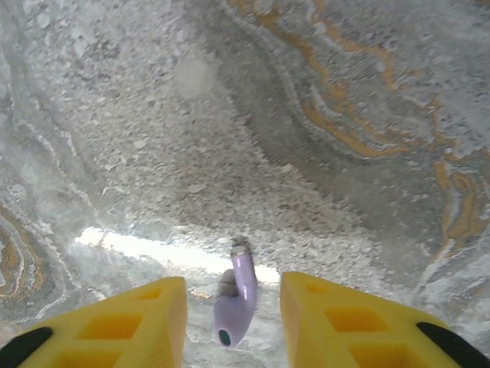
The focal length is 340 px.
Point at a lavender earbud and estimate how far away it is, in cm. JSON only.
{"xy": [237, 298], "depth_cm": 11.7}
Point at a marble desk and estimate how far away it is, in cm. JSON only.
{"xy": [211, 86], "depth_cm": 10.0}
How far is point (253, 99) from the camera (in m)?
0.100
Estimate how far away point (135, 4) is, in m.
0.095
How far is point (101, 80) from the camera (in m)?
0.102
